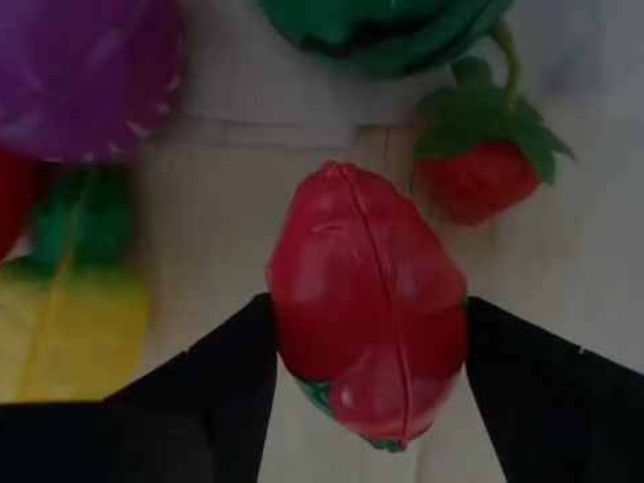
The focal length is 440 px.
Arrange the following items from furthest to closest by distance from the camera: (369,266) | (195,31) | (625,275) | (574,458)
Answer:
(625,275) → (195,31) → (369,266) → (574,458)

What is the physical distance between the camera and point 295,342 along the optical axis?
93 mm

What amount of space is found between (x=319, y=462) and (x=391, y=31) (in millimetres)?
149

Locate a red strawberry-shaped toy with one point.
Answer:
(366, 322)

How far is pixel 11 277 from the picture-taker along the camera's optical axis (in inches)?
4.47

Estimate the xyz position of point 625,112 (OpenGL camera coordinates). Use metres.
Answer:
(0.088, 0.038, -0.124)

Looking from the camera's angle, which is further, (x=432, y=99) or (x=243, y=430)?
(x=432, y=99)

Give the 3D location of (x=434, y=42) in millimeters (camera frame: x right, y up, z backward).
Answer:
(21, 36, -79)

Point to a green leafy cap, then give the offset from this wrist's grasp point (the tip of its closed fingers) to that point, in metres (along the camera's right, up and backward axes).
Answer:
[478,116], offset (0.024, 0.049, 0.009)

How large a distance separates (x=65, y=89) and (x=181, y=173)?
0.146 ft

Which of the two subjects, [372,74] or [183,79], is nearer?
[372,74]

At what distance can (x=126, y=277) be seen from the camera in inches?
5.10

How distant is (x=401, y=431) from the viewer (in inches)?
3.60

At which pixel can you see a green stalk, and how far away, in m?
(99,226), 0.123 m

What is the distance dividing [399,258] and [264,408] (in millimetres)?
42

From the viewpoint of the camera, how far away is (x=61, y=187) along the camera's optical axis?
122 millimetres

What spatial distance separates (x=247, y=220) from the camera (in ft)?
0.45

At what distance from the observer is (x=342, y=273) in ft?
0.28

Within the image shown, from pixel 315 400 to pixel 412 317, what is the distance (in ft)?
0.10

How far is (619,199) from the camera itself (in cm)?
13.1
